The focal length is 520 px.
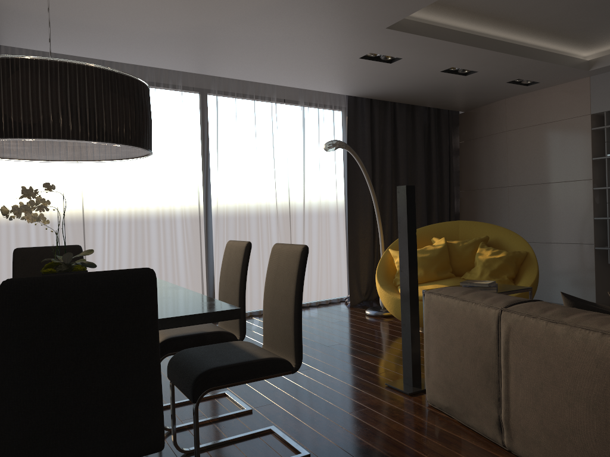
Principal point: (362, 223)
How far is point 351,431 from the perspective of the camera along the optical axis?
8.72 feet

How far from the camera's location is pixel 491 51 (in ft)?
15.2

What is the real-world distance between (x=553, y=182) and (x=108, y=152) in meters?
4.96

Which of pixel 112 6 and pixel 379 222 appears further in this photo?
pixel 379 222

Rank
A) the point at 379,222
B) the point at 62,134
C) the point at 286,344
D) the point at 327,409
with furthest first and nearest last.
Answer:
the point at 379,222
the point at 327,409
the point at 286,344
the point at 62,134

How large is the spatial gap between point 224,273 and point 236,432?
3.06 feet

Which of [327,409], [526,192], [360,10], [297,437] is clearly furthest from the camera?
[526,192]

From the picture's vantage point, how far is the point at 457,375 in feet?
8.52

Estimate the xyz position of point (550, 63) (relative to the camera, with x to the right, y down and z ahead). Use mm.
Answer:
(1823, -1545, 5075)

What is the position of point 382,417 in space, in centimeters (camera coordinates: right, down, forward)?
(10, 105, 282)

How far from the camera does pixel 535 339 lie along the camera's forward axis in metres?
2.12

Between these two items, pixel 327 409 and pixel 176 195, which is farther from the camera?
pixel 176 195

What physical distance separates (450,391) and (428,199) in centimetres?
476

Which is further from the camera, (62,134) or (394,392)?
(394,392)

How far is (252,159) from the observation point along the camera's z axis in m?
5.86

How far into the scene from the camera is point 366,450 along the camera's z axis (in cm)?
244

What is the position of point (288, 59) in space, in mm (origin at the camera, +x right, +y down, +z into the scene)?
(-662, -1456, 4663)

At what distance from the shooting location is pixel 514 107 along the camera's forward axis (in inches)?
254

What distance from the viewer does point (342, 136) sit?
671 centimetres

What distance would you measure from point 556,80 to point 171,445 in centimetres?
513

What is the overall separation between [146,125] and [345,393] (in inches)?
76.2

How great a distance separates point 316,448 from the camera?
8.11ft

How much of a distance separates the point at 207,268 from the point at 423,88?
3105 millimetres
